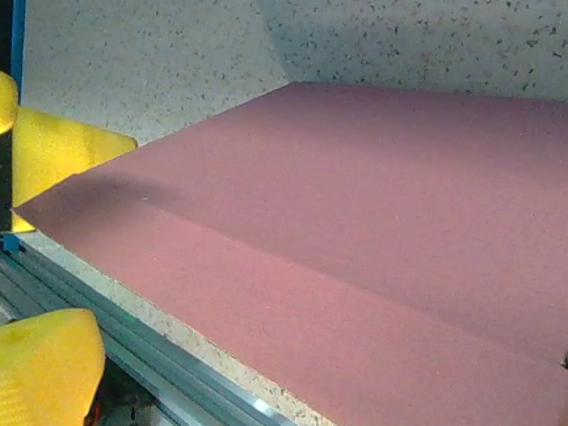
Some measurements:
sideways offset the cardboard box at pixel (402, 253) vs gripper 0.5 inches right
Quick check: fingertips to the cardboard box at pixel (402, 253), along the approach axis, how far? 1.4 inches
